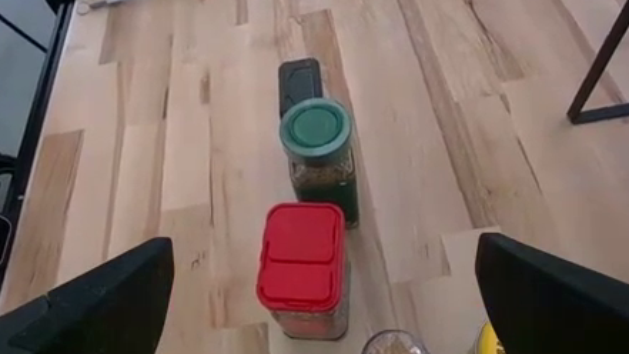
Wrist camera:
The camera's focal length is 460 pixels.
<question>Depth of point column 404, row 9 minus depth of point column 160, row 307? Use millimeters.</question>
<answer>396 mm, approximately.</answer>
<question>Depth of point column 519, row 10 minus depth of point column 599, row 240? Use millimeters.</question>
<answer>130 mm, approximately.</answer>
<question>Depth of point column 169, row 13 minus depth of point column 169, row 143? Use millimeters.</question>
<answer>108 mm, approximately.</answer>
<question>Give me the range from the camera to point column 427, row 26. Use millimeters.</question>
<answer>It's about 472 mm away.</answer>
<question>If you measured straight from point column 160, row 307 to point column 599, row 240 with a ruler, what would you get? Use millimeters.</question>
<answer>Somewhere around 336 mm.</answer>
